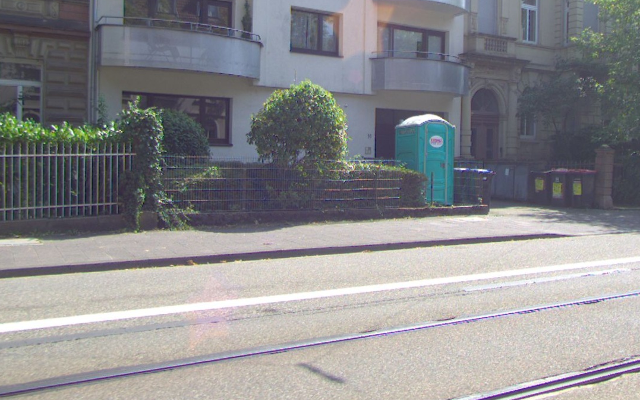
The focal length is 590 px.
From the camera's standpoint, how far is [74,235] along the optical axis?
9132 mm

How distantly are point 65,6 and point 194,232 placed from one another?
872 centimetres

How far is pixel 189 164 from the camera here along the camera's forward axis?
12111 mm

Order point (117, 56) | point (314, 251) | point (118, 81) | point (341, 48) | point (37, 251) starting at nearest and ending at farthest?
point (37, 251) < point (314, 251) < point (117, 56) < point (118, 81) < point (341, 48)

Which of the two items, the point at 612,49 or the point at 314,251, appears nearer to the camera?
the point at 314,251

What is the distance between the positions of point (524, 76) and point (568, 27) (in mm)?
4500

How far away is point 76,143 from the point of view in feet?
34.1

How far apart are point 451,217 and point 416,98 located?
8768mm

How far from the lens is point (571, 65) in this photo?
23359mm

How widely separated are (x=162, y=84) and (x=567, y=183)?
11.9 meters

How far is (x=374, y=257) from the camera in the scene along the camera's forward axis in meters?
8.40

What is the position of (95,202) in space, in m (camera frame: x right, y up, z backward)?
(-4.64, -0.05, -12.07)

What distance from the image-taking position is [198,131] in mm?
14820

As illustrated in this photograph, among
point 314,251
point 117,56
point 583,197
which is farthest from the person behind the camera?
point 583,197

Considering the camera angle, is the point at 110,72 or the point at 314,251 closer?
the point at 314,251

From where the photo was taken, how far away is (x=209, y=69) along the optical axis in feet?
55.1

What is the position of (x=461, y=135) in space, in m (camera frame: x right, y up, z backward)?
(5.25, 2.32, -21.76)

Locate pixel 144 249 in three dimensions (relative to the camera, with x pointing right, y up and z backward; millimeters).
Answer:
(-2393, -644, -7994)

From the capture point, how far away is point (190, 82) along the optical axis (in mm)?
16658

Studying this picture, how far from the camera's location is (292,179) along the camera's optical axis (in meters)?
12.8

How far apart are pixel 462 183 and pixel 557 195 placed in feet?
11.6

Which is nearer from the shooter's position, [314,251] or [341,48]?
[314,251]

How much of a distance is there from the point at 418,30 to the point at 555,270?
1498cm
